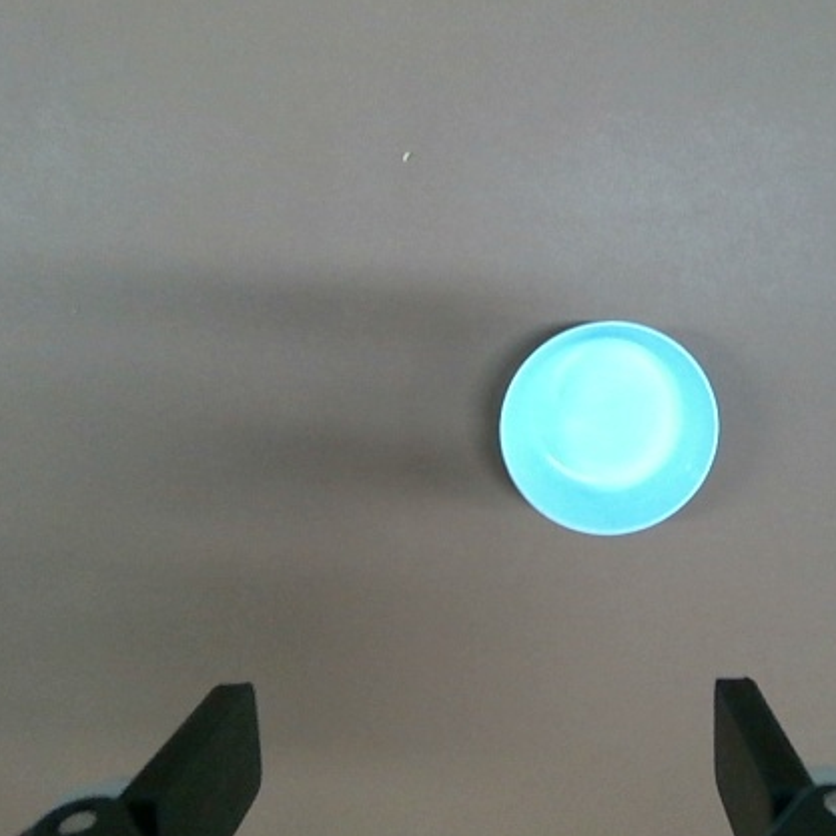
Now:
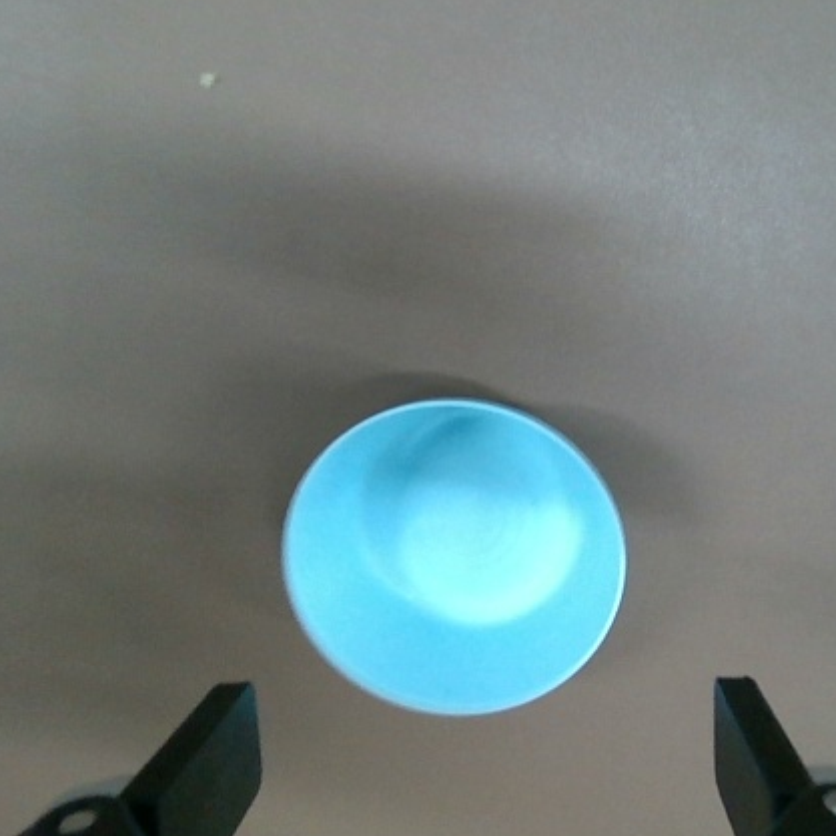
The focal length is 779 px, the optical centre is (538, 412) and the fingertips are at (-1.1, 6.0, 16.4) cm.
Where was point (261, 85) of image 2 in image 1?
[440, 154]
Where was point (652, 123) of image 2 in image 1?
[686, 139]
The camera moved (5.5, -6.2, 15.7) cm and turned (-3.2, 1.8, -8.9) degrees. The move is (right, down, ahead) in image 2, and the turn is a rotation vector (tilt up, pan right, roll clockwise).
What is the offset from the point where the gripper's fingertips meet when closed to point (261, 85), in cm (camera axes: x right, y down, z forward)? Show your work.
In image 1: (440, 154)
Lens distortion: small
Without the rotation = (440, 154) rotated by (3.2, -1.8, 8.9) degrees = (458, 89)
Shift in x = 458 − 261 = 197 px
Pixels from centre = 458 − 538 = -80 px
Depth = (focal length × move right − pixels from centre × move ahead) / shift = (779 × 5.5 − (-80) × 15.7) / 197 = (4284.5 − (-1256)) / 197 = 5540.5 / 197 = 28.1 cm
Right of the camera ≈ -10.1 cm
Down from the camera ≈ -11.9 cm
From the fingertips = (right, down, depth) − fingertips = (-10.1, -11.9, 28.1) − (-1.1, 6.0, 16.4) = (-9.0, -17.9, 11.7) cm
If I closed now, would that point be between the fingertips? no
